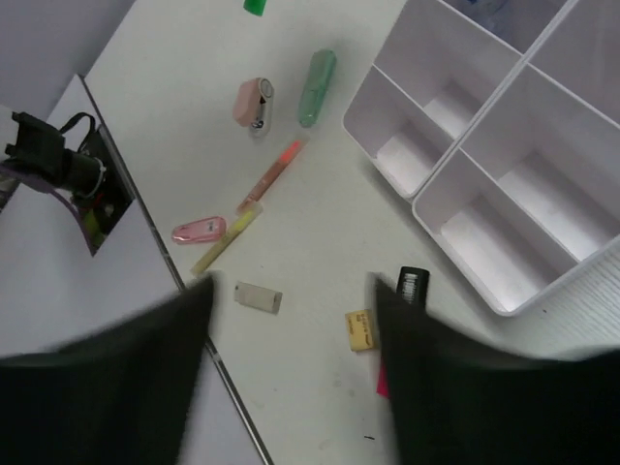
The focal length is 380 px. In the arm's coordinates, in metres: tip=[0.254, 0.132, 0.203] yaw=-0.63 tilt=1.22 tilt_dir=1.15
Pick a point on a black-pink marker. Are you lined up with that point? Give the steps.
Black-pink marker: at (409, 287)
Spot straight below the gripper: (419, 313)
Offset right in the image ≈ -0.005 m
Offset up in the image ≈ 0.021 m
Image right, in the arm's axes = (cos(yaw), sin(yaw)) = (cos(-0.63), sin(-0.63)) = (0.808, -0.589)
Image up, in the arm's axes = (-sin(yaw), cos(yaw)) = (0.589, 0.808)
Move = offset right * image right + offset up * image up = -0.005 * (0.808, -0.589) + 0.021 * (0.589, 0.808) = (0.008, 0.020) m
Target = tip + move = (0.254, 0.132) + (0.008, 0.020) = (0.262, 0.152) m
Length of the move = sqrt(0.008^2 + 0.020^2) = 0.022 m
Lined up (within 0.02 m)? 0.022 >= 0.02, so no
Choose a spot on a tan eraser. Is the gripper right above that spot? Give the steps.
Tan eraser: at (360, 329)
Spot straight below the gripper: (419, 313)
Offset right in the image ≈ -0.050 m
Offset up in the image ≈ -0.013 m
Image right, in the arm's axes = (cos(yaw), sin(yaw)) = (cos(-0.63), sin(-0.63)) = (0.808, -0.589)
Image up, in the arm's axes = (-sin(yaw), cos(yaw)) = (0.589, 0.808)
Move = offset right * image right + offset up * image up = -0.050 * (0.808, -0.589) + (-0.013) * (0.589, 0.808) = (-0.048, 0.019) m
Target = tip + move = (0.254, 0.132) + (-0.048, 0.019) = (0.206, 0.151) m
Length of the move = sqrt((-0.048)^2 + 0.019^2) = 0.052 m
Lined up (within 0.02 m)? 0.052 >= 0.02, so no
